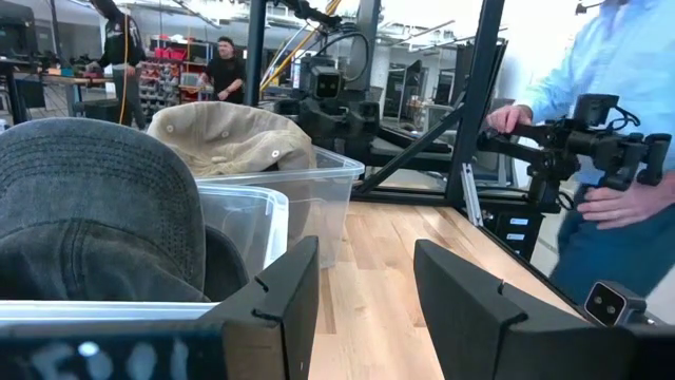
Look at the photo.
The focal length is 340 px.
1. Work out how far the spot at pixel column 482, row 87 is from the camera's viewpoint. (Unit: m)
Around 0.717 m.
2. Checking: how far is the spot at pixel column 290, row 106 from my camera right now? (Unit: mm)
Around 557 mm.
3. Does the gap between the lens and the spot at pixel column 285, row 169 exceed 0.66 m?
No.
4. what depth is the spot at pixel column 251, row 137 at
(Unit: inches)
Around 16.7 in.
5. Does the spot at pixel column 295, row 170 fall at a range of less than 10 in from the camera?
No.
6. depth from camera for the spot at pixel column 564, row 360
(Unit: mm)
Around 47 mm.
